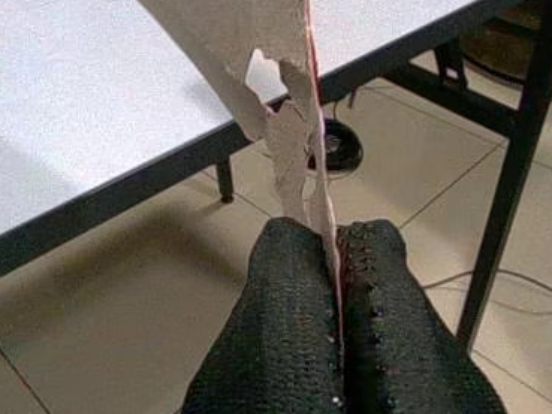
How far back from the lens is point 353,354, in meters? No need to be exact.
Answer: 0.07 m
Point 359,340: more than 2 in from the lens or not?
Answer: Yes
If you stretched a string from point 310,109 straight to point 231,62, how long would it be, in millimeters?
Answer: 23 mm
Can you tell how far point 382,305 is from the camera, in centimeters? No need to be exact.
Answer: 7 cm
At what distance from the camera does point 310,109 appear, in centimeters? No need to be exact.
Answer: 10 cm
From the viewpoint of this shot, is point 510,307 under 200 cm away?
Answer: Yes
